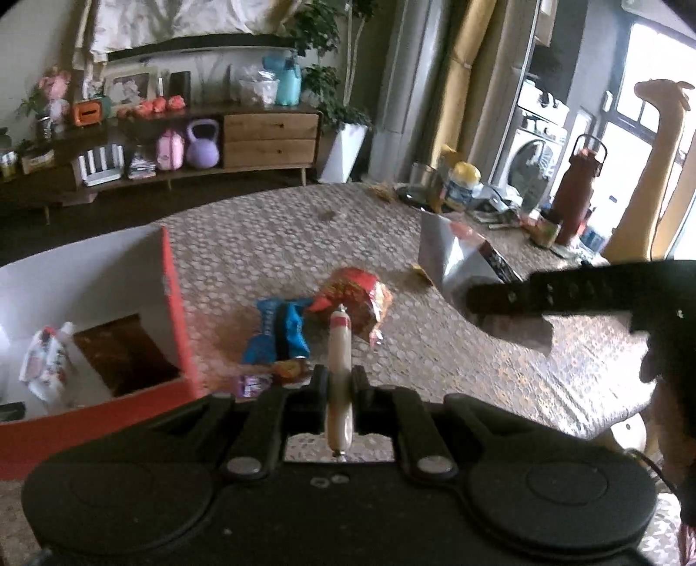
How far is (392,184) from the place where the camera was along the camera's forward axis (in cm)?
77.8

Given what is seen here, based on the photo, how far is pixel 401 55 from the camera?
4.653 feet

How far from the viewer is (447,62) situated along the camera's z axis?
1.381 metres

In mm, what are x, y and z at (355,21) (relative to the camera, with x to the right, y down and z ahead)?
(74, -1531, 1315)

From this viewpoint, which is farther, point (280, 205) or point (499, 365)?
point (280, 205)

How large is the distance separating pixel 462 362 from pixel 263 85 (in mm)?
1603

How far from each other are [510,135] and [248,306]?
1822 mm

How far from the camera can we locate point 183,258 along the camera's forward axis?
1.461 feet

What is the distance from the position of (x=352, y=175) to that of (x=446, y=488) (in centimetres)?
210.8

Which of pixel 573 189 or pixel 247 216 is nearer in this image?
pixel 247 216

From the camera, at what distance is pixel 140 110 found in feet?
3.902

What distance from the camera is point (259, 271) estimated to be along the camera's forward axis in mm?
450

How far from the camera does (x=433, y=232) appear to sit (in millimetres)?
213

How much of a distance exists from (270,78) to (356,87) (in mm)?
551

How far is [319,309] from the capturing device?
1.152ft

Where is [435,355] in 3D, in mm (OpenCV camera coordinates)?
(113, 70, 379)

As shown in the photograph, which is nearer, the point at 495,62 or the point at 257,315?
the point at 257,315
